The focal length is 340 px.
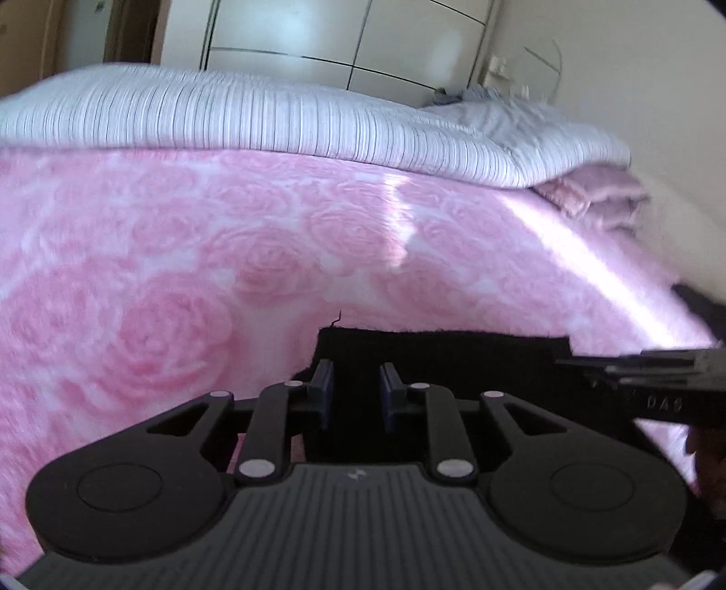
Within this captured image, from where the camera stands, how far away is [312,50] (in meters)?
1.566

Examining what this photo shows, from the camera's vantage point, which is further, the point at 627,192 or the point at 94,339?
the point at 627,192

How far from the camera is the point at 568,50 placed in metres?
1.193

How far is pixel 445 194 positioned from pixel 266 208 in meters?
0.364

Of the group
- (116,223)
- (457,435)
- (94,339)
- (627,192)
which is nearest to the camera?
(457,435)

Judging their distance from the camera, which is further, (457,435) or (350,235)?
(350,235)

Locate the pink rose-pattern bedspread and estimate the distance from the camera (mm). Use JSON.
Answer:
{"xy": [182, 272], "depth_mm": 249}

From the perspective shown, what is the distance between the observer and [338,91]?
86.2cm

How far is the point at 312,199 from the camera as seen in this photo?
43.3 cm

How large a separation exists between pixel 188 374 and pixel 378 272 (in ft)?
0.668

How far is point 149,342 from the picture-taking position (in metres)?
0.182

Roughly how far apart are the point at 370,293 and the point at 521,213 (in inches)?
21.19

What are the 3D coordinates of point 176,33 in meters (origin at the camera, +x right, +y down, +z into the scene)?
(-0.970, -1.389, 1.235)

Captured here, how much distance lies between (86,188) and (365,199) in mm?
400

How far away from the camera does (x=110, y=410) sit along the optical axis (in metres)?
0.134

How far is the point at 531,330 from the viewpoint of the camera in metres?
0.301

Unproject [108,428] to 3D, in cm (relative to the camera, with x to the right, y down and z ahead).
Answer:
(-12.4, 6.9, 12.6)

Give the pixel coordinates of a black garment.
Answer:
[445, 359]

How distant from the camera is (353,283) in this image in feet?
0.978
